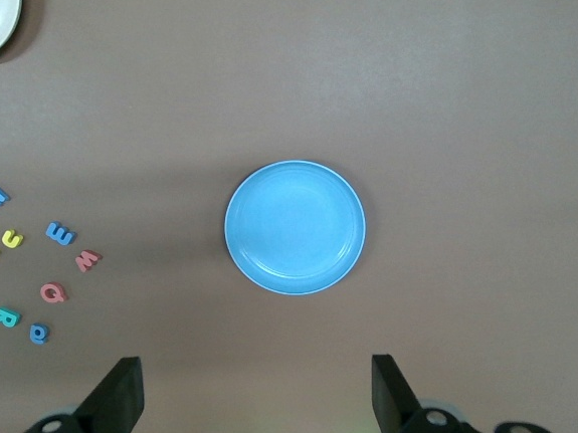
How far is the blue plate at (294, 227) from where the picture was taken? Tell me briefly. Estimated at 56.6 centimetres.
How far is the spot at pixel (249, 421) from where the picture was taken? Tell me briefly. Estimated at 66.3 centimetres.
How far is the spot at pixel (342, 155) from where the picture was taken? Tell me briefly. Estimated at 54.3 centimetres.
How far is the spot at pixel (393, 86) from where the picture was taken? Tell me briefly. Estimated at 51.8 centimetres.
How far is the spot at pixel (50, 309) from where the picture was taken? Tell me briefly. Estimated at 61.6 centimetres.
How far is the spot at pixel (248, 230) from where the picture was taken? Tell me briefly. Estimated at 56.8 centimetres.
